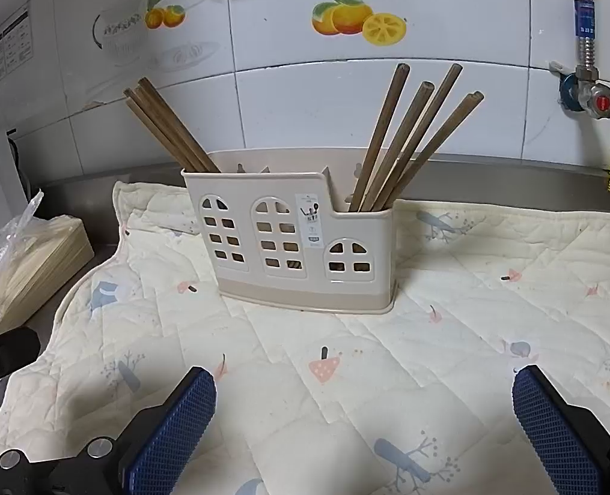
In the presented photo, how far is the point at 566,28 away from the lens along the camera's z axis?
0.862 ft

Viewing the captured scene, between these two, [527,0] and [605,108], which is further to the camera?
[527,0]

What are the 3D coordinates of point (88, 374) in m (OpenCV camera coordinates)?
(-0.224, 0.122, 0.312)

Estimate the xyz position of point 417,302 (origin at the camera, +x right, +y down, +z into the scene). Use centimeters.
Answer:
(11.0, 5.4, 34.6)

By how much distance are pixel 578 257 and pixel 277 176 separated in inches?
13.28

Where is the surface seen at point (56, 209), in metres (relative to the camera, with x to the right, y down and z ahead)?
(-0.470, -0.077, 0.578)

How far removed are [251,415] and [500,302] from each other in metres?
0.255

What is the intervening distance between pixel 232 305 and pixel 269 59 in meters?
0.276

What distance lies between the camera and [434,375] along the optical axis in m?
0.268

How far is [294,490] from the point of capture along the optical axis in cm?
20.3

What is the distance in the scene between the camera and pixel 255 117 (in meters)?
0.426

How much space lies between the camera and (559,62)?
0.936 feet

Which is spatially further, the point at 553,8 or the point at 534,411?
the point at 553,8

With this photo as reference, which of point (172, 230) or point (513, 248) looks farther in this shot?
point (172, 230)

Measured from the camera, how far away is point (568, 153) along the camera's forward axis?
1.090 ft

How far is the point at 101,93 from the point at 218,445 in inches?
19.67

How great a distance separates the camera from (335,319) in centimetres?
34.2

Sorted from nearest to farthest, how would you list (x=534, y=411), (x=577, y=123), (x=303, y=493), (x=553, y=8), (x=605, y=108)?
(x=534, y=411)
(x=303, y=493)
(x=605, y=108)
(x=553, y=8)
(x=577, y=123)

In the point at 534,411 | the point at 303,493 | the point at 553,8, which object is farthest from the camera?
the point at 553,8

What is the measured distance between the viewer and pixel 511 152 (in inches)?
14.05

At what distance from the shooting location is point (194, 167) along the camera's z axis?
321 mm

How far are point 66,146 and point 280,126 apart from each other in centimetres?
40.9

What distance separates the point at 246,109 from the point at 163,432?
1.329ft
